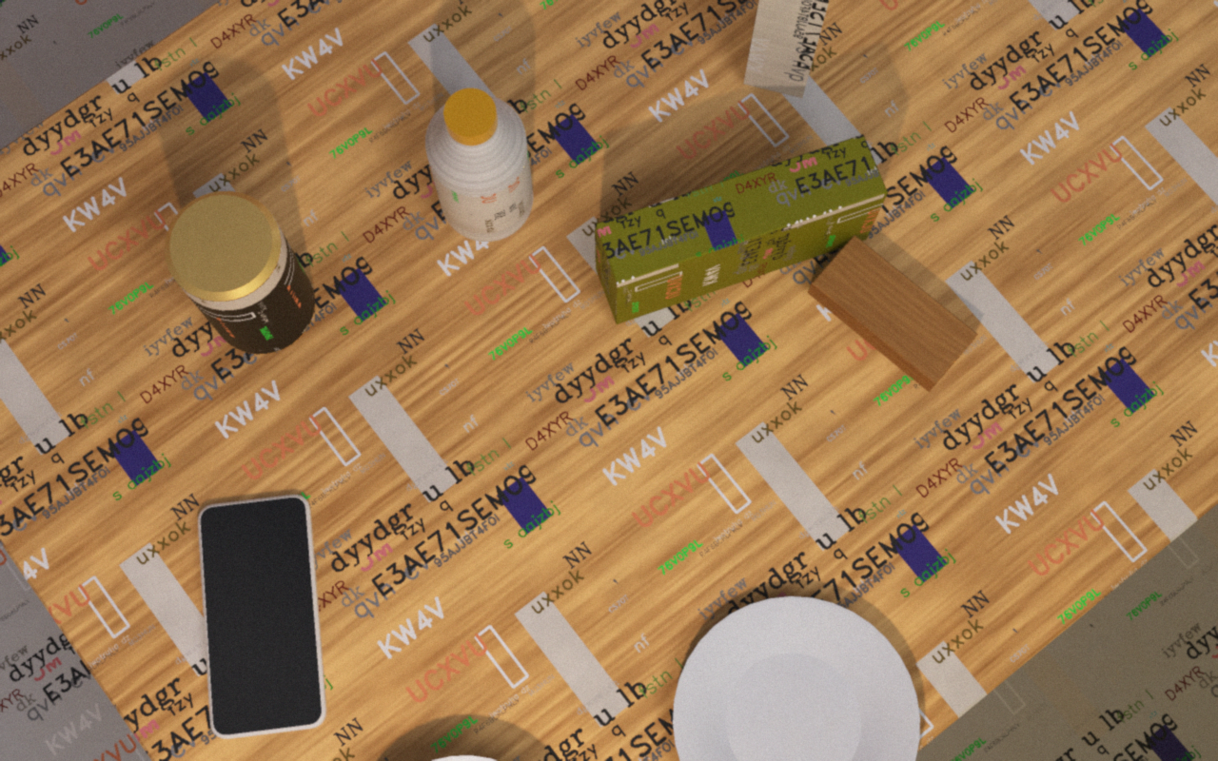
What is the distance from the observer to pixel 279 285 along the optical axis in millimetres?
962

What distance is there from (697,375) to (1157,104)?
0.356 m

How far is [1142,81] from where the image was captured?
1.097m

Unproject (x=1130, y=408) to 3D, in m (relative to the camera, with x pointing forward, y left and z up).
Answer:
(1.041, -0.327, -0.018)

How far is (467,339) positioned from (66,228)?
270 millimetres

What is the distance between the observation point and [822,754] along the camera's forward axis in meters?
0.985

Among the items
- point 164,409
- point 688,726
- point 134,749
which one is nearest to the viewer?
point 688,726

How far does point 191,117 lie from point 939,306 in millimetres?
498

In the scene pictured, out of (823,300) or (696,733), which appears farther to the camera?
(823,300)

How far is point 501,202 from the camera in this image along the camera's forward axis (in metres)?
1.008

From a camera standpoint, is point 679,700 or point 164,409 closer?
point 679,700

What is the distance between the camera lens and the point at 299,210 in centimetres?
107.4

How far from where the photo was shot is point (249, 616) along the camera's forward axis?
1.001 metres

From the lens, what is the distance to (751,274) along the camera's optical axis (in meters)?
1.052

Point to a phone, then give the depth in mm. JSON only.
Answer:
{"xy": [261, 616], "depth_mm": 1001}

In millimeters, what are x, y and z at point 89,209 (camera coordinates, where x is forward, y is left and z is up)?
(1074, 335, 110)

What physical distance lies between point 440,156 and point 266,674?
0.325m

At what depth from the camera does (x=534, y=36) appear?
1.104 metres

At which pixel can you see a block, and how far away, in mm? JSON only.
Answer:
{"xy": [892, 313], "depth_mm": 1034}
